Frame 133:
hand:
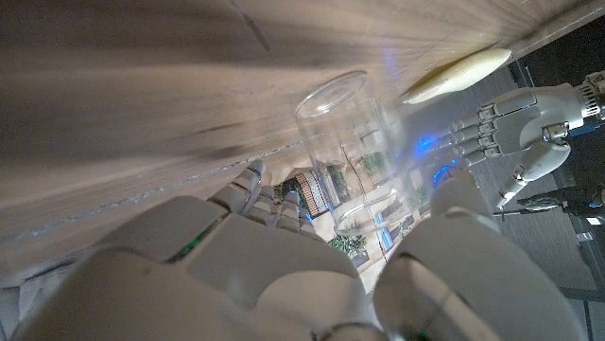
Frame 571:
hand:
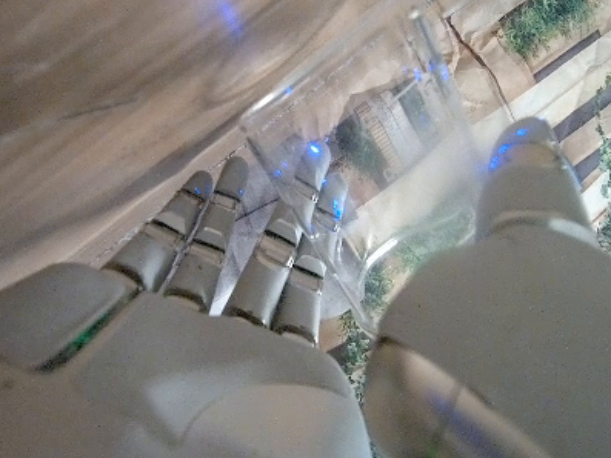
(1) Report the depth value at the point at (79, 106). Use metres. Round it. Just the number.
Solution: 0.06
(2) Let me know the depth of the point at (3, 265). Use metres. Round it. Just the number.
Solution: 0.11
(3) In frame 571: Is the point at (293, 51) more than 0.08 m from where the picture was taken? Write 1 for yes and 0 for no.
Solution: 1
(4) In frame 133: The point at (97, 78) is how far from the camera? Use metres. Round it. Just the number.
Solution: 0.06
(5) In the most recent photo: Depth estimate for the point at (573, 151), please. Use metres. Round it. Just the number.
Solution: 0.69
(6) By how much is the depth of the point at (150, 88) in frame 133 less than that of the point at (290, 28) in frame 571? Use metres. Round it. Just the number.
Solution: 0.04
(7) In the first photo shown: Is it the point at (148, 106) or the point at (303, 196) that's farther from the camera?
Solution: point at (303, 196)
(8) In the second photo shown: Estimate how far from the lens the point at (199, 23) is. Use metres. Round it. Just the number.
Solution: 0.07
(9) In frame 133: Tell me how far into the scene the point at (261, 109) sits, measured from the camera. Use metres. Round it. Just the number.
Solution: 0.13
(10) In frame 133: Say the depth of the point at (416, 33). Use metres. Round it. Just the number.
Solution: 0.12
